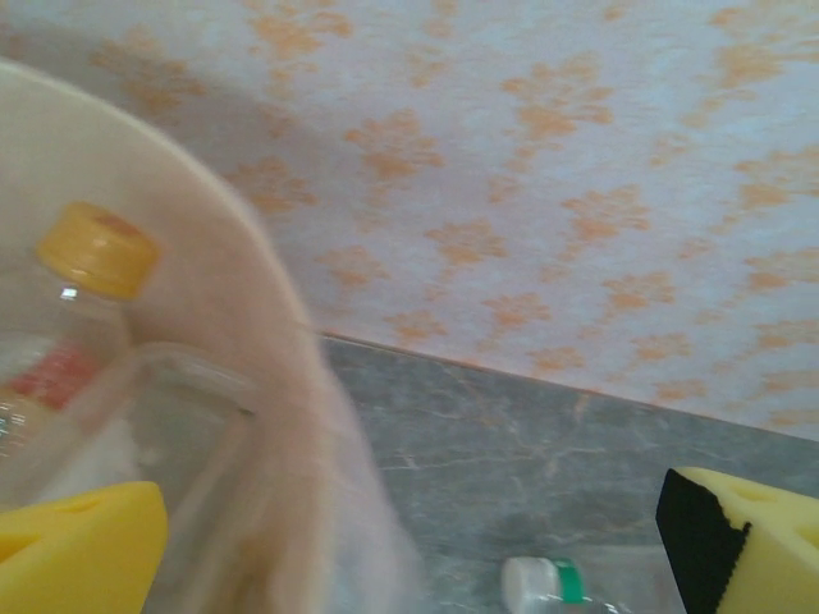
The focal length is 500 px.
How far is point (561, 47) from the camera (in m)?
0.237
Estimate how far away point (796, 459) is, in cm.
55.8
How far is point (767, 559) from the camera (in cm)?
6.6
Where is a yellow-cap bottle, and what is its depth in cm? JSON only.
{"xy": [96, 251], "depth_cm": 14.4}
